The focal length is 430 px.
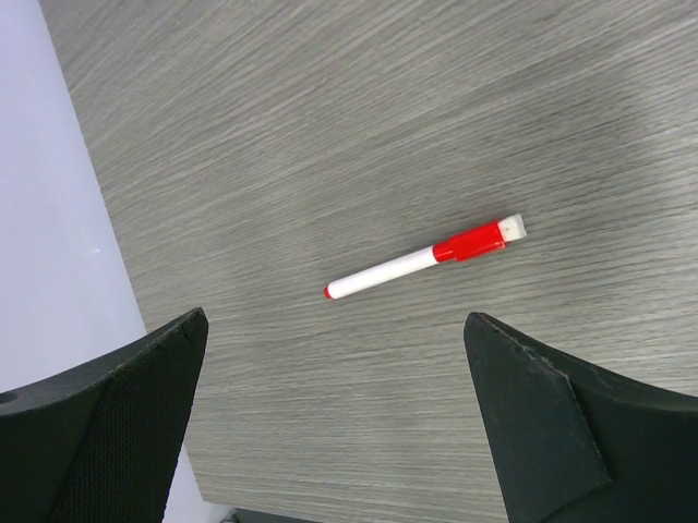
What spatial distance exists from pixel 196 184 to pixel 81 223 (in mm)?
135

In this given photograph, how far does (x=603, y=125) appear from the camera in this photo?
0.539 feet

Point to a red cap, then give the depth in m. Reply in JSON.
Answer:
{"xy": [476, 242], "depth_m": 0.186}

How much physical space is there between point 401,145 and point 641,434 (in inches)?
6.62

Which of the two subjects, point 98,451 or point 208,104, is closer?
point 98,451

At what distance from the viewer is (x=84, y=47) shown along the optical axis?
323 millimetres

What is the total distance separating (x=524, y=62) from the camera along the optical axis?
17.4cm

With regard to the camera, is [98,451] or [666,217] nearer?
[98,451]

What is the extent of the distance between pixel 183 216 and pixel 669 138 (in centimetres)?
27.8

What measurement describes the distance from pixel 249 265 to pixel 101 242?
0.548ft

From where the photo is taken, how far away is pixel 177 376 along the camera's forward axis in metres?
0.119

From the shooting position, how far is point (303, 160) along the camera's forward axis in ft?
0.788

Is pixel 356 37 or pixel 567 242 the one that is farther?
pixel 356 37

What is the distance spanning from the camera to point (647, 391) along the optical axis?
76 mm

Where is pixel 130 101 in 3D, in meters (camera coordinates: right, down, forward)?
(-0.159, -0.118, 0.308)

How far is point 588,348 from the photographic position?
183 mm

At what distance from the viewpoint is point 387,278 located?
21.9 cm

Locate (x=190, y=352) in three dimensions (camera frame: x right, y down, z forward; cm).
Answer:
(-4.9, 2.7, 13.0)
